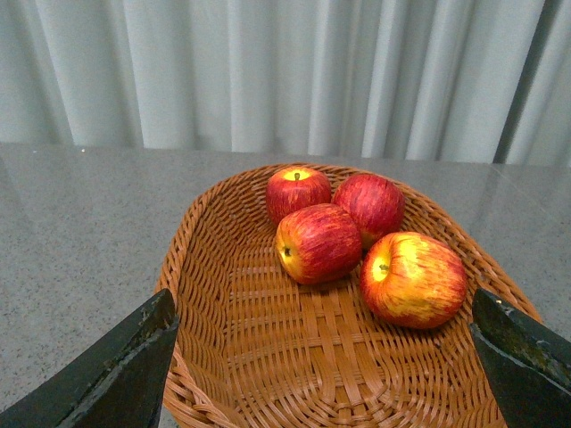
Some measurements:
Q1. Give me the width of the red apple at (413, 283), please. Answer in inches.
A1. 2.8 inches.

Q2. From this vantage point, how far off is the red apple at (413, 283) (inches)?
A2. 9.2 inches.

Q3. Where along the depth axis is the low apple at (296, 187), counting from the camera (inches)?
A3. 13.3 inches.

